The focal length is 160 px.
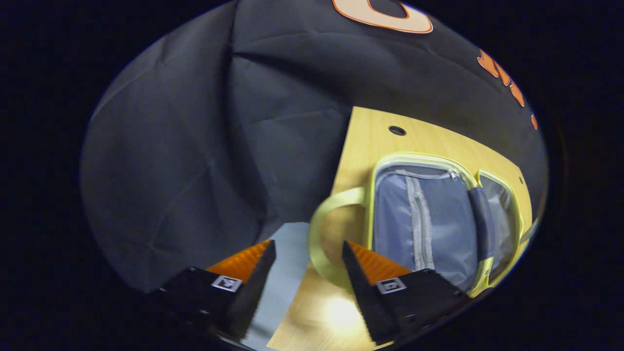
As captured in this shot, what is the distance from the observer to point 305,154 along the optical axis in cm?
64.6

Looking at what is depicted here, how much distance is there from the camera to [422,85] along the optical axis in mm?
305

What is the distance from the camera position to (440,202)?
182mm

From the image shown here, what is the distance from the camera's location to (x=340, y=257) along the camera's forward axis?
0.537 ft

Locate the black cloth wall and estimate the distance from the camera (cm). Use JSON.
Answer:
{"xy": [195, 146], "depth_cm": 36.7}

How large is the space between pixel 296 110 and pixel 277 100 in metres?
0.082

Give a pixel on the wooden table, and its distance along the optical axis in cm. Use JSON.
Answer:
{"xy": [380, 141], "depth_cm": 34.4}

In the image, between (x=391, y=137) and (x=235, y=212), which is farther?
(x=235, y=212)

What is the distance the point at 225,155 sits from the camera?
49.0cm

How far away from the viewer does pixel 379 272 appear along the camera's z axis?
0.080 meters

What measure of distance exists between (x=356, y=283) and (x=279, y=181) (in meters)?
0.682

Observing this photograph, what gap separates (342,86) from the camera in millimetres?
432

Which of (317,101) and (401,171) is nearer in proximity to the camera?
(401,171)

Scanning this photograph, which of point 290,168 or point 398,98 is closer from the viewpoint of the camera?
point 398,98

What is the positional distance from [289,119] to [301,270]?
1024mm

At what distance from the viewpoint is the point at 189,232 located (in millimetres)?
402

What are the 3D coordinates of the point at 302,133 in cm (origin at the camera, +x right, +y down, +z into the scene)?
(-3.4, -19.7, 57.6)

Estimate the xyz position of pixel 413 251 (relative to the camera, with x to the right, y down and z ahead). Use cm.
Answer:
(12.6, 10.2, 14.2)

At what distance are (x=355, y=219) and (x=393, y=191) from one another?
0.237ft

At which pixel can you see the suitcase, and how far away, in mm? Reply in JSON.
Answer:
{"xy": [429, 219], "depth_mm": 167}
